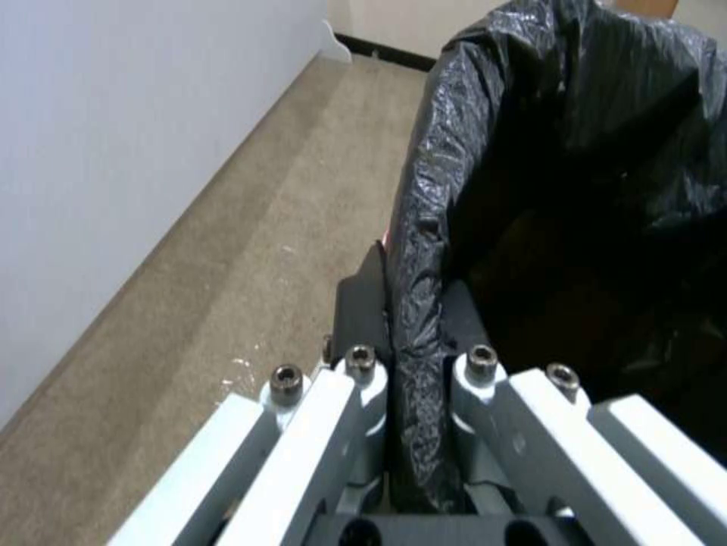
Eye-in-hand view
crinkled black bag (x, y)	(575, 189)
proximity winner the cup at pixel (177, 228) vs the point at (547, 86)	Not in this picture.
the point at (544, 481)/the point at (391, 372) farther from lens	point at (391, 372)
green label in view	No.
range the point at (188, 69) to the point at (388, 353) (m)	0.72
